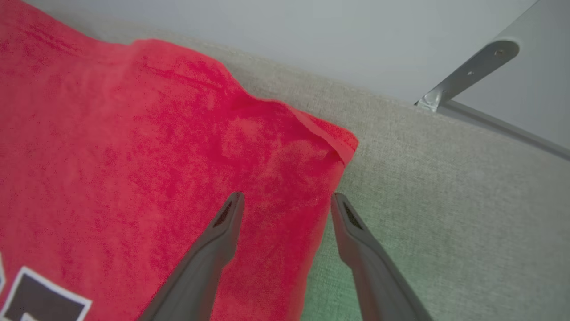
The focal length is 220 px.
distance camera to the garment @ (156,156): 139 mm
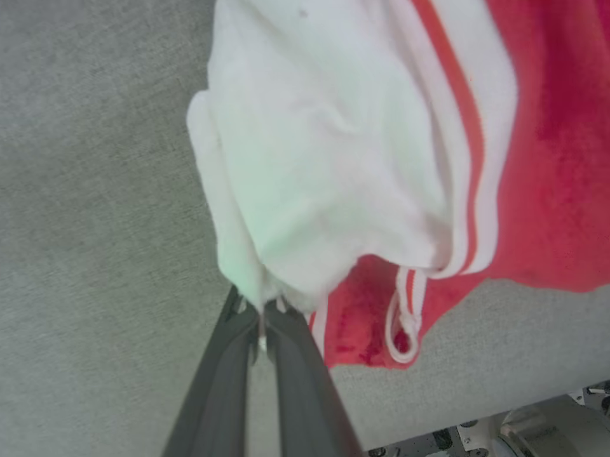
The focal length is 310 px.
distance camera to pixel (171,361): 147 mm
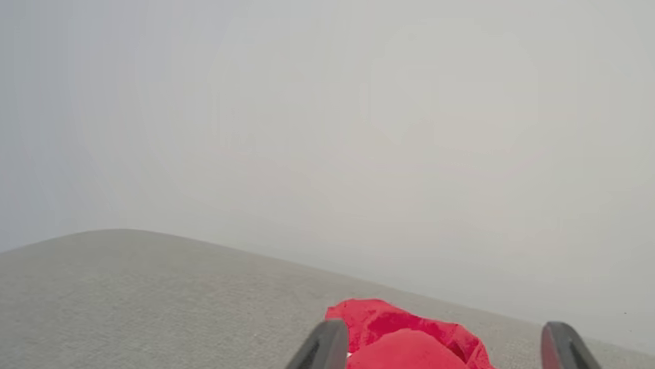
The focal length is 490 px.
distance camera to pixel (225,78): 789 mm
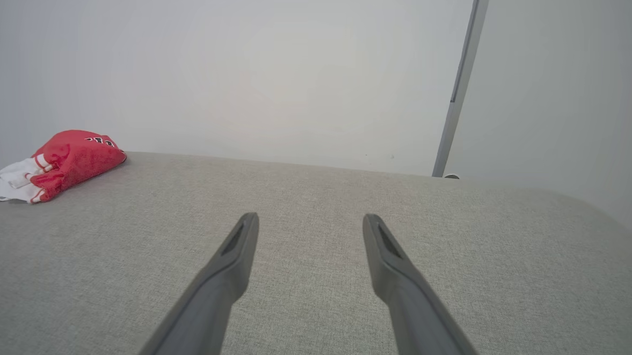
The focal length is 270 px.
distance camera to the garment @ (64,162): 377 mm
